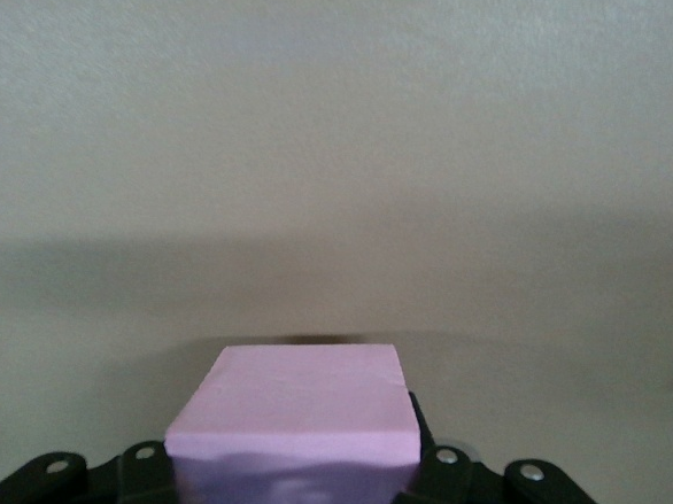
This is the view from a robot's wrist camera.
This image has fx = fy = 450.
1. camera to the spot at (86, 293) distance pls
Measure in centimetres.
roughly 18.4 centimetres
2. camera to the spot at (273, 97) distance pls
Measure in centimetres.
roughly 16.5 centimetres
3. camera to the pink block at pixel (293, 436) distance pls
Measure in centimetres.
roughly 10.7 centimetres
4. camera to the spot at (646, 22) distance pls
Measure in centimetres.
roughly 15.9 centimetres
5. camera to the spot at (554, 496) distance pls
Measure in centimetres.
roughly 9.6 centimetres
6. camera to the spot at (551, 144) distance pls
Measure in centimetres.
roughly 16.9 centimetres
